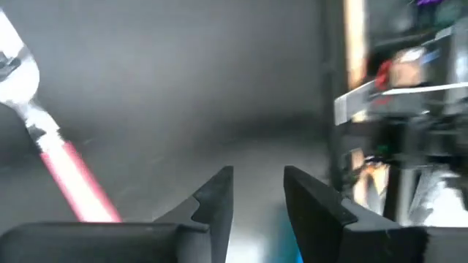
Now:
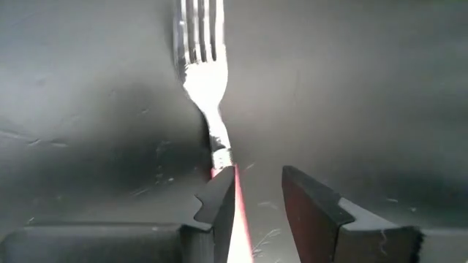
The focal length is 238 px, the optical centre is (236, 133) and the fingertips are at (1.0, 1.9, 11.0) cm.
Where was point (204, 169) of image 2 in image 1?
[35, 153]
